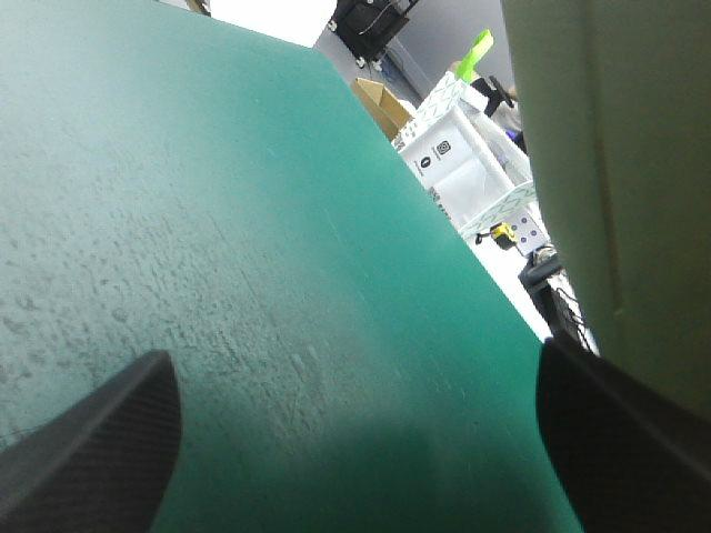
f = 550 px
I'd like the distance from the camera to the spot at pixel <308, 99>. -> 28.6 inches
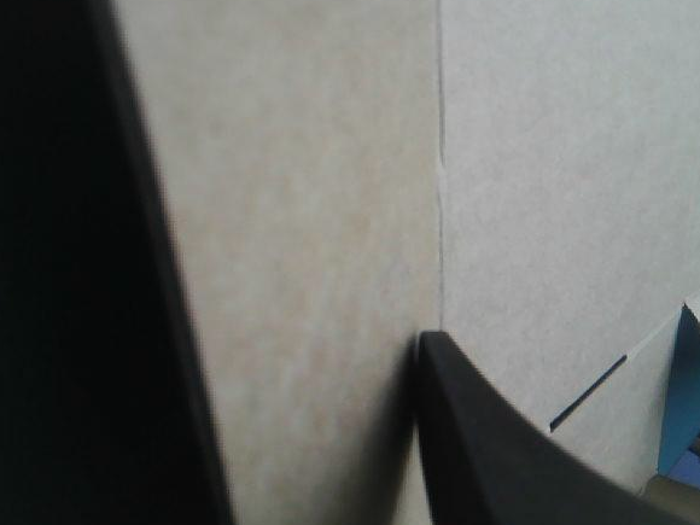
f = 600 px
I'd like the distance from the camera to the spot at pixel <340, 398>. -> 3.6 inches
